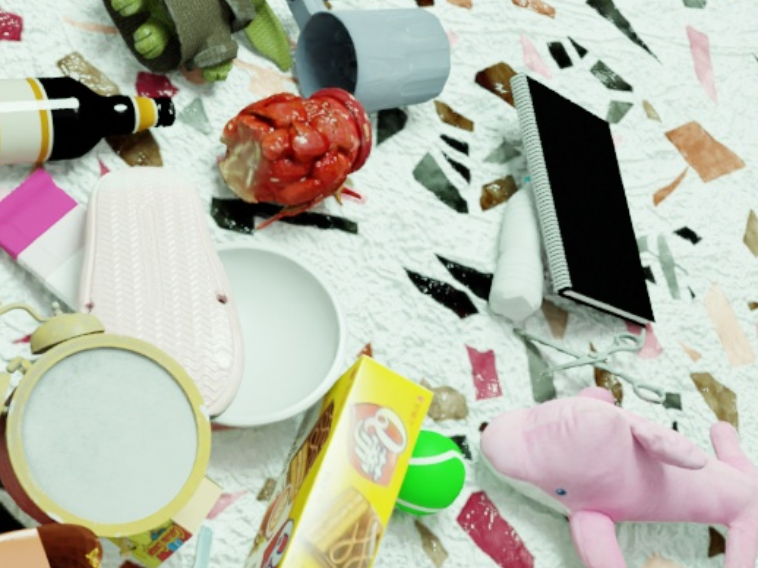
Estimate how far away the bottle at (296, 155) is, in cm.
105.1
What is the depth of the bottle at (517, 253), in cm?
115.5
